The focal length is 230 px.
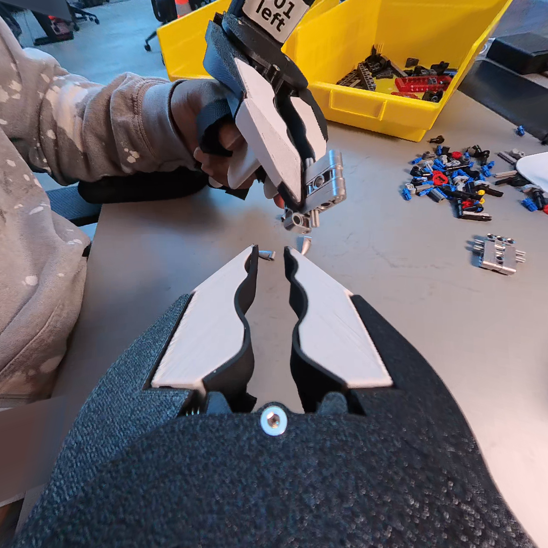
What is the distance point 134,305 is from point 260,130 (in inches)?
7.55

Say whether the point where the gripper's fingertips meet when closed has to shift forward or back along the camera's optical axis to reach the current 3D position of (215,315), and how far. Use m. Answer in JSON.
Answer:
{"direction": "back", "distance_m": 0.067}

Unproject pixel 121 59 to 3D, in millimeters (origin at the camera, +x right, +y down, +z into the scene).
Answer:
(-1792, -2521, 2706)

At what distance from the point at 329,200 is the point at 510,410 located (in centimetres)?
18.8

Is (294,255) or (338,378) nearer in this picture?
(338,378)

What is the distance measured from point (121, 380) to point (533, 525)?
0.22 metres

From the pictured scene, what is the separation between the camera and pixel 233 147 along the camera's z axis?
15.8cm

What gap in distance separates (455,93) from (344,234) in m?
0.37

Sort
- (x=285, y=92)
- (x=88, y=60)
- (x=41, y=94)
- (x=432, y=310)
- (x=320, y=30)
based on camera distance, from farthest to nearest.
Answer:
(x=88, y=60)
(x=320, y=30)
(x=41, y=94)
(x=432, y=310)
(x=285, y=92)

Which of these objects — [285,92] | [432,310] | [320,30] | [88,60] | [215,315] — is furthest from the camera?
[88,60]

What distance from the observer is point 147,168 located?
10.96 inches

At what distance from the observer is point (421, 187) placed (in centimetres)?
26.5

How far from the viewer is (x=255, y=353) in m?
0.19

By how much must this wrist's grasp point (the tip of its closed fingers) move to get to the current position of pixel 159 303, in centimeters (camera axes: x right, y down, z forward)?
(-10.9, 4.3, 6.6)

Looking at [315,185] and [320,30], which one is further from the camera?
[320,30]

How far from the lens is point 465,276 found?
209 millimetres

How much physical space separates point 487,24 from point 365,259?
48.8 centimetres

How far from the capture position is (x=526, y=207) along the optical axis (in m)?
0.24

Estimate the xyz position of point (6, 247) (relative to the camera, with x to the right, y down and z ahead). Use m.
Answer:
(-0.220, -0.022, 0.189)

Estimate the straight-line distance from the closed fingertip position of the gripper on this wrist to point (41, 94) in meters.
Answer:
0.33

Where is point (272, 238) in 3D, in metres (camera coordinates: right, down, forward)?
(-0.001, -0.039, 0.251)

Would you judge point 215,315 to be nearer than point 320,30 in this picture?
Yes

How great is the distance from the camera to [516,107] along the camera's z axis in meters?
0.35

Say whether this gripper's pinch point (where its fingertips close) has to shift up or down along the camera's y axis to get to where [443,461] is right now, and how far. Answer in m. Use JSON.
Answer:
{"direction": "down", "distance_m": 0.054}

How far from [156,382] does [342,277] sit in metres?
0.18

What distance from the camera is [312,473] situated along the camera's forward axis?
44 mm

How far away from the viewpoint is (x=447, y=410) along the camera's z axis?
5.8 cm
